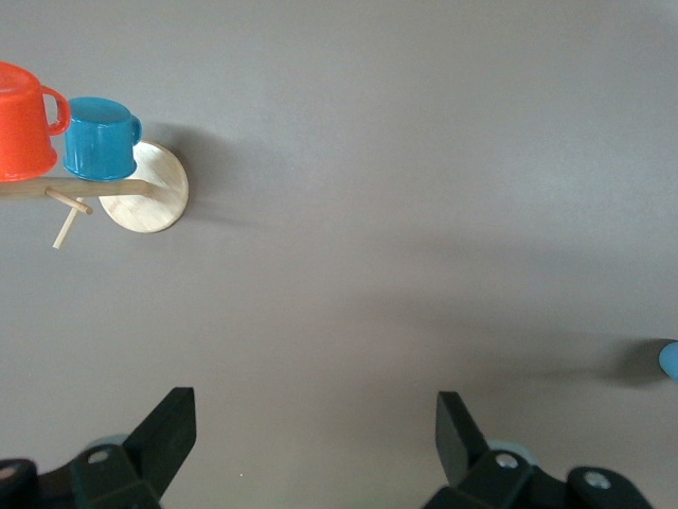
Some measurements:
[request] depth of the point at (110, 336)
[reply] 643 mm
[request] Let me check the distance from the point at (97, 467) to the point at (4, 302).
[reply] 713 mm
[request] Has the point at (632, 292) got more than 1400 mm of space between it and the camera? (yes/no)
[reply] no
[request] Which is the far one, the point at (272, 130) or the point at (97, 467)?
[reply] the point at (272, 130)
[request] How far from the camera would you say the point at (220, 28) is?
[reply] 556 mm
[request] I need to know: is the point at (4, 302) over 880 mm from the camera? (yes/no)
[reply] no
